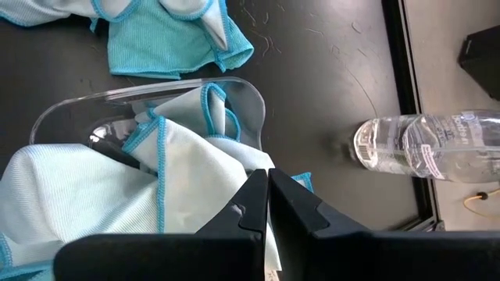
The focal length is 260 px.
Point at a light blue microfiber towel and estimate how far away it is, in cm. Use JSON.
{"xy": [162, 45], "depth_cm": 27.2}
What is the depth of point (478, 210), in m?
2.002
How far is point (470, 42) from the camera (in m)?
1.871
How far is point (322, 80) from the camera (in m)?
0.377
